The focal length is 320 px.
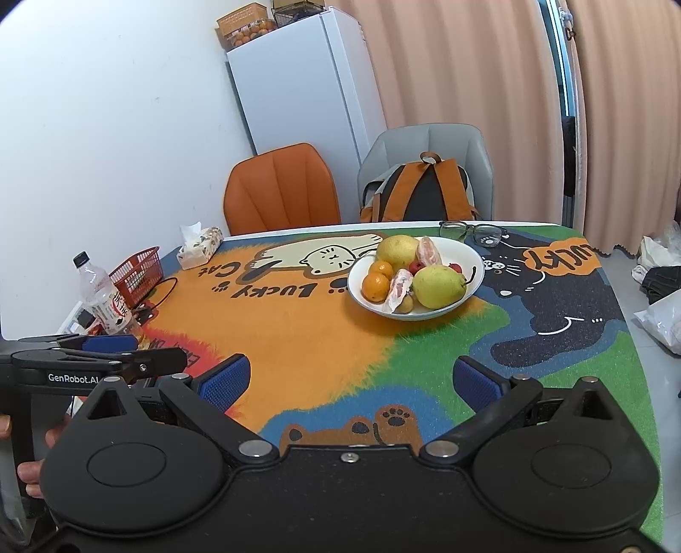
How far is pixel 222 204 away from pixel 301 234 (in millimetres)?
640

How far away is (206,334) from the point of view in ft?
1.702

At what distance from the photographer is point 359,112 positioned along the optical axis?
1139mm

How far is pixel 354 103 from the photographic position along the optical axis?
1.120m

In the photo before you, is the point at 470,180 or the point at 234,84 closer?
the point at 470,180

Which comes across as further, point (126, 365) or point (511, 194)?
point (511, 194)

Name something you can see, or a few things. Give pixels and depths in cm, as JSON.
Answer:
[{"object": "round yellow fruit", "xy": [398, 250], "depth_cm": 49.2}, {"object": "yellow pear", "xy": [439, 286], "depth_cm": 39.3}, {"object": "white bowl", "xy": [475, 260], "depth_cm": 45.3}]

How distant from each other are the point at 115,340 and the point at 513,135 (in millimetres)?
1727

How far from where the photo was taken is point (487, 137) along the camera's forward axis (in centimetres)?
140.3

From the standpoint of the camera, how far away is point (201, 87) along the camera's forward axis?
41.20 inches

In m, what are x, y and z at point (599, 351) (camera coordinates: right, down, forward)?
(0.309, 0.088, 0.294)

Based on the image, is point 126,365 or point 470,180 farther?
point 470,180

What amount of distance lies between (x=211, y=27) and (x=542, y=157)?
5.755 feet

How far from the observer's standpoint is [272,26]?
101.5cm

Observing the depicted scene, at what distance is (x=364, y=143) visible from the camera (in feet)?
3.977

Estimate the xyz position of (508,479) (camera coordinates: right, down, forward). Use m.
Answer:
(0.029, 0.036, 0.043)

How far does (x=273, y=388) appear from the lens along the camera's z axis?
38.6 centimetres

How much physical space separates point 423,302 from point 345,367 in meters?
0.133
